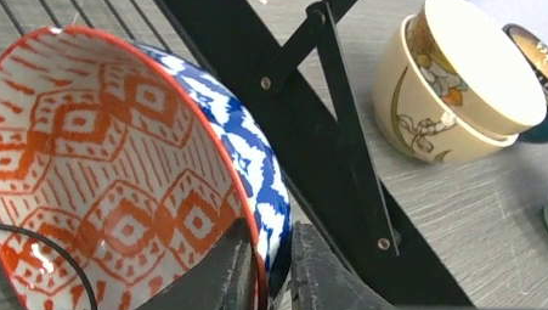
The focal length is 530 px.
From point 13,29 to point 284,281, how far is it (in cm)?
20.2

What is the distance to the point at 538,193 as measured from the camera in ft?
1.63

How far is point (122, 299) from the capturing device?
18.3cm

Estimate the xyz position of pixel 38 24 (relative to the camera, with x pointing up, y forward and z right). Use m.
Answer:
(0.066, 0.268, -0.119)

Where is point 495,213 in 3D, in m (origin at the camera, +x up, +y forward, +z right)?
(-0.048, 0.429, 0.183)

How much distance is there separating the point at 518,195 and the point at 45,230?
417 mm

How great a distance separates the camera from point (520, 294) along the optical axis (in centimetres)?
38.4

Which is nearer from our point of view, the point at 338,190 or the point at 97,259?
the point at 97,259

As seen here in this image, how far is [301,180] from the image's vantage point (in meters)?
0.26

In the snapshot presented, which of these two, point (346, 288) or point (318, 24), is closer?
point (346, 288)

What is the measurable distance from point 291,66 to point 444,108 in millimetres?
134

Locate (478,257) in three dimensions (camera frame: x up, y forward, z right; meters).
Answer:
(-0.075, 0.381, 0.150)

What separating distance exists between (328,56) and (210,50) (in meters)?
0.08

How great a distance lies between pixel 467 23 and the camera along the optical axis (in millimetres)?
370

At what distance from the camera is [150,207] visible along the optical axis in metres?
0.18

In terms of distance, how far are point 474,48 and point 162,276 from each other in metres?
0.27

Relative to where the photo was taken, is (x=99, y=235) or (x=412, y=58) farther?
(x=412, y=58)

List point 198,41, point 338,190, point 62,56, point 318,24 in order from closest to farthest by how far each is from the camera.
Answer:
1. point 62,56
2. point 318,24
3. point 338,190
4. point 198,41

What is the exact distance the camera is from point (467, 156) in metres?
0.36

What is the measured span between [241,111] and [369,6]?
1.335 feet

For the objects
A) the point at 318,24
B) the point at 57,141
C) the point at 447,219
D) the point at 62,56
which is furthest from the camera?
the point at 447,219

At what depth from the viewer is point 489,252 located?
392mm

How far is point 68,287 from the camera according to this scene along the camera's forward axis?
7.32 inches
